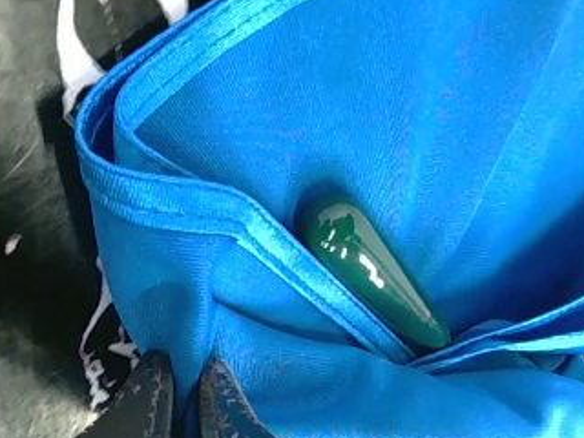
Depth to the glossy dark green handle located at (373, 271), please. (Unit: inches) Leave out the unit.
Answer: 6.8
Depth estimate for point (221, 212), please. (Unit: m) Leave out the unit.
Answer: 0.125
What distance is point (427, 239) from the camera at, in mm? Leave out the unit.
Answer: 200
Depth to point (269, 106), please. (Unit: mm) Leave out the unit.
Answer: 142
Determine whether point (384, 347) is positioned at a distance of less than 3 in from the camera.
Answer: no
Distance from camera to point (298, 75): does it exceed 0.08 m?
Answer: yes
